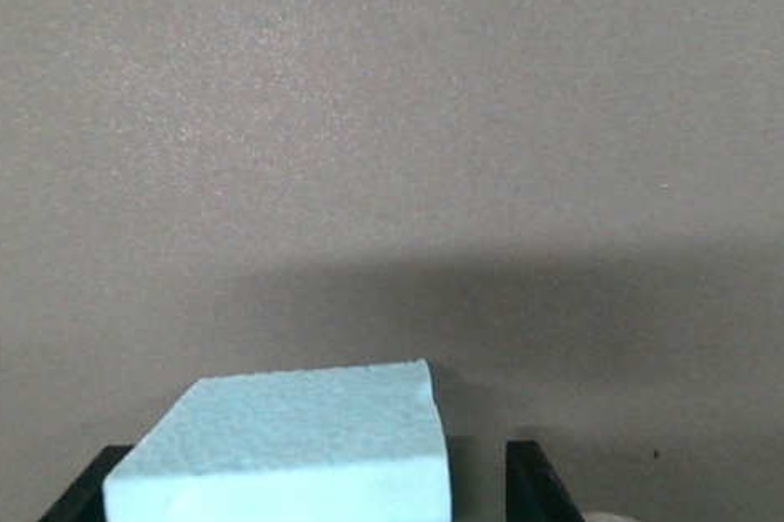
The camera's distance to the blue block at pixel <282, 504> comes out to 102 millimetres.
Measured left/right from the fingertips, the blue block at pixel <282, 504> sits 3 millimetres to the left.
